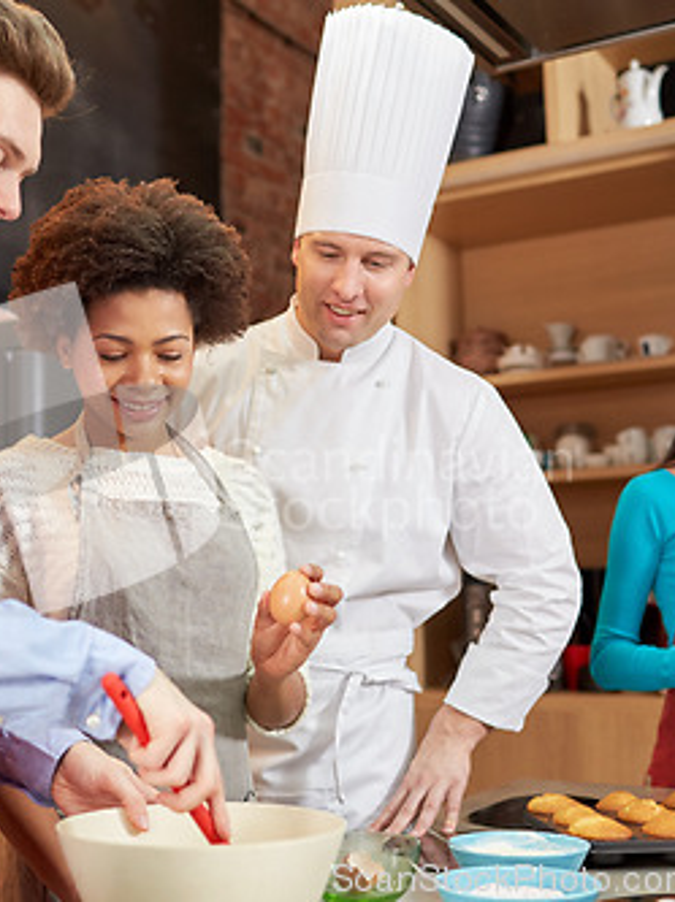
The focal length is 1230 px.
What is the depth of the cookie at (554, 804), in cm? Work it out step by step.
Edges: (529, 801), (582, 805)
True size ≈ 5.2 cm
Apparent size = √((582 − 529)² + (805 − 801)²) = 53 px
Distance from the camera = focal length × true size / apparent size = 1230 × 5.2 / 53 = 120.7 cm
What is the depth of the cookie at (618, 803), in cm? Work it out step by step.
Edges: (602, 813), (628, 791)
True size ≈ 3.3 cm
Apparent size = √((628 − 602)² + (813 − 791)²) = 34 px
Distance from the camera = focal length × true size / apparent size = 1230 × 3.3 / 34 = 119.4 cm
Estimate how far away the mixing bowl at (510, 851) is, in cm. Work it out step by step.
Edges: (448, 846), (589, 851)
True size ≈ 10.6 cm
Apparent size = √((589 − 448)² + (851 − 846)²) = 141 px
Distance from the camera = focal length × true size / apparent size = 1230 × 10.6 / 141 = 92.5 cm
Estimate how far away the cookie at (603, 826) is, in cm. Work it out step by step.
Edges: (566, 831), (631, 830)
True size ≈ 5.7 cm
Apparent size = √((631 − 566)² + (831 − 830)²) = 65 px
Distance from the camera = focal length × true size / apparent size = 1230 × 5.7 / 65 = 107.9 cm
